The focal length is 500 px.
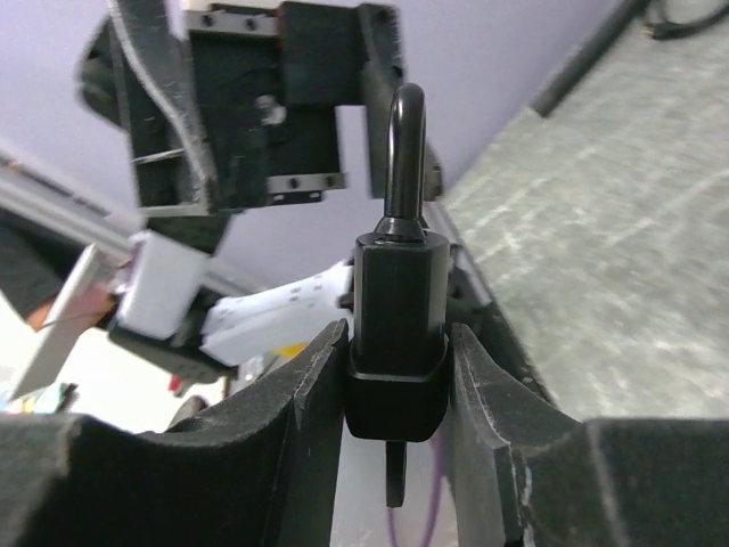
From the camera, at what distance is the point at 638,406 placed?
0.329 m

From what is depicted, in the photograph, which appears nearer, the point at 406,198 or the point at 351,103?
the point at 406,198

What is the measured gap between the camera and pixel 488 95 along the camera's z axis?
0.670 m

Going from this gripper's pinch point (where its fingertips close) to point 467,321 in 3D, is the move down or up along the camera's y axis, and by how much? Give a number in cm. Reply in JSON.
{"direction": "down", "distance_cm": 3.2}

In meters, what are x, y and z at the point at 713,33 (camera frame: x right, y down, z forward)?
(0.331, -0.228, 0.430)

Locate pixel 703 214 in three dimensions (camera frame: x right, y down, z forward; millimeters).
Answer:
(262, -46, 354)

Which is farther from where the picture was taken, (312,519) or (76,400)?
(76,400)

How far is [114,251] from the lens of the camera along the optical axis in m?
0.725

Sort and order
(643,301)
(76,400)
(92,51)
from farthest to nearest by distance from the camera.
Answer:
(76,400), (643,301), (92,51)

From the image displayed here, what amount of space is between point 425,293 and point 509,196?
0.505m

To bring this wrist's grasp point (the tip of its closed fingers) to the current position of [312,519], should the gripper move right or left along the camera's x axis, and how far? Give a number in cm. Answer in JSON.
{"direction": "left", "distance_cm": 2.1}

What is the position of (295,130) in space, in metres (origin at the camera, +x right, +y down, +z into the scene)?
(-0.036, -0.075, 0.265)

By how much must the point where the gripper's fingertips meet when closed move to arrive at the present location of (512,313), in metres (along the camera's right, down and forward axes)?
(0.137, 0.022, 0.333)

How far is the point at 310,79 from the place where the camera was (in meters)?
0.255

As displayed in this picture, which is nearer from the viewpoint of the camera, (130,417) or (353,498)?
(353,498)

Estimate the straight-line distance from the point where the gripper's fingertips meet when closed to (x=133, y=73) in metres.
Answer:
0.173

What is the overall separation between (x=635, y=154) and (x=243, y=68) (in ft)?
1.211

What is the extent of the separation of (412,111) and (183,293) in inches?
16.16

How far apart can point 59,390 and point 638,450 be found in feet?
10.534

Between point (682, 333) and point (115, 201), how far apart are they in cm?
73.3

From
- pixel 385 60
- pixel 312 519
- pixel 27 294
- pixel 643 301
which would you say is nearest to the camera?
pixel 312 519

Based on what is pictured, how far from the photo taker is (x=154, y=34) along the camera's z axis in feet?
0.696

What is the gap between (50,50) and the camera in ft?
2.109

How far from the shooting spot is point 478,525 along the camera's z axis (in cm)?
7.5

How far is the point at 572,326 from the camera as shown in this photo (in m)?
0.411

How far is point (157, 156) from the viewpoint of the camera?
0.226 metres

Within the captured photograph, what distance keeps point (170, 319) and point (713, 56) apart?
574 mm
